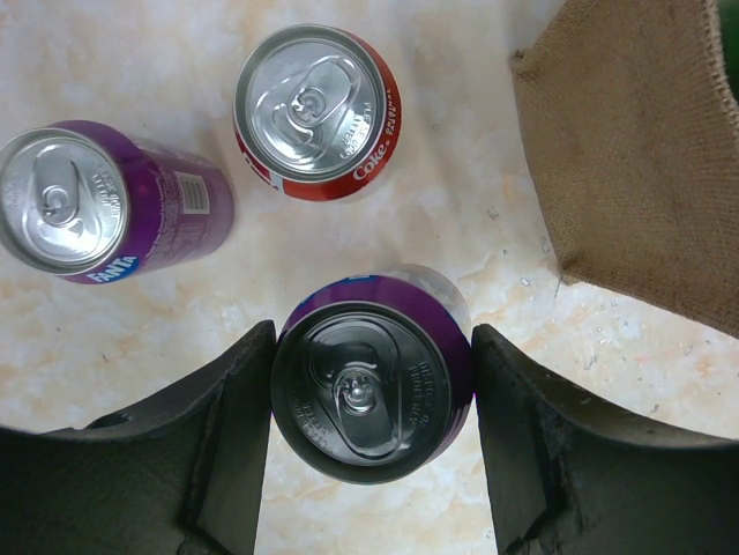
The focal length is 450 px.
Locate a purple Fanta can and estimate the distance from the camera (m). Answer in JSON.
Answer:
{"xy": [87, 207], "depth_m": 0.167}

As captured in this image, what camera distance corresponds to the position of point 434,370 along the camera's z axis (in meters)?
0.123

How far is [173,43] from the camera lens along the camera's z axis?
0.868 ft

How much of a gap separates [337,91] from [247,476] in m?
0.124

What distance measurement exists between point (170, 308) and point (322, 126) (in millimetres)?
185

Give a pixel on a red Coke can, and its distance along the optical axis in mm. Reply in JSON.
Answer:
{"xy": [314, 110], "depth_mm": 158}

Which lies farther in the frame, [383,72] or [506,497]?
[383,72]

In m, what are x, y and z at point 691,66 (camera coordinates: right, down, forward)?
(0.095, -0.064, 0.135)

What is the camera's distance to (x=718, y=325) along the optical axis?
149mm

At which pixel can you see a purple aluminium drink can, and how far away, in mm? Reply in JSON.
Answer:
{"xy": [370, 399], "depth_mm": 126}

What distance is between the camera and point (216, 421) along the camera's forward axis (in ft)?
0.288

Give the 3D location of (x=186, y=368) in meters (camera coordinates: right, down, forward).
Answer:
(-0.123, 0.059, 0.293)

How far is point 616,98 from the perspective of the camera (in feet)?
0.569

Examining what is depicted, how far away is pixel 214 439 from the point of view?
8.6cm

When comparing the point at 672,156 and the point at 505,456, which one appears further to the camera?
the point at 672,156

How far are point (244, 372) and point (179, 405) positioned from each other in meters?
0.023

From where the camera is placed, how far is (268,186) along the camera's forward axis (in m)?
0.276

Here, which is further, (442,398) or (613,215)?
(613,215)

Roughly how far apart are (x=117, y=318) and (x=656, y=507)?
30.9cm

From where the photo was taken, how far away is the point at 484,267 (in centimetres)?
28.0
